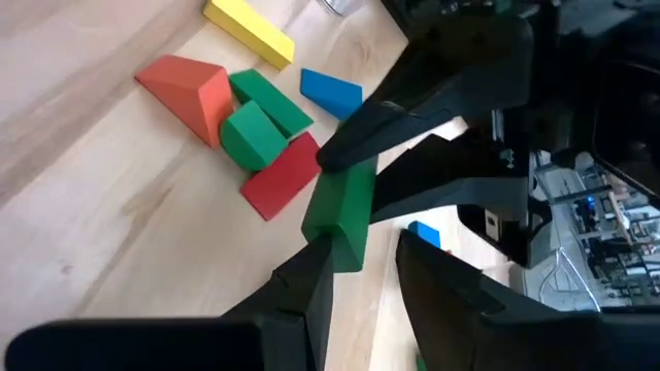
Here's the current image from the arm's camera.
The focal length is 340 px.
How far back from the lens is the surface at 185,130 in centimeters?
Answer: 20.1 cm
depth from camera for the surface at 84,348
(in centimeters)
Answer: 3.5 cm
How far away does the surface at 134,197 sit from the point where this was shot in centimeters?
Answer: 17.0 cm
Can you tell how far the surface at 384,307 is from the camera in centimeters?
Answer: 28.8 cm
